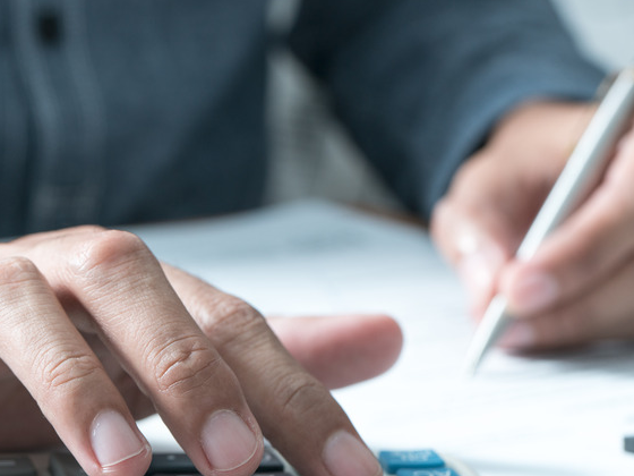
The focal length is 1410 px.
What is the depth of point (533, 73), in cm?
54.9
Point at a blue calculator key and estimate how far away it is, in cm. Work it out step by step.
Pixel: (409, 460)
Opposite edges: (379, 460), (442, 459)
Apparent size = √((442 - 379)² + (460 - 459)²) = 63 px
Actual size ≈ 1.4 cm
Depth = focal length · actual size / apparent size = 1410 · 1.4 / 63 = 31.3 cm
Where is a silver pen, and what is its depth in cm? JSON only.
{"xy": [570, 188], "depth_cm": 44.5}
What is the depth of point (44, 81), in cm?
55.1
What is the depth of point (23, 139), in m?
0.56
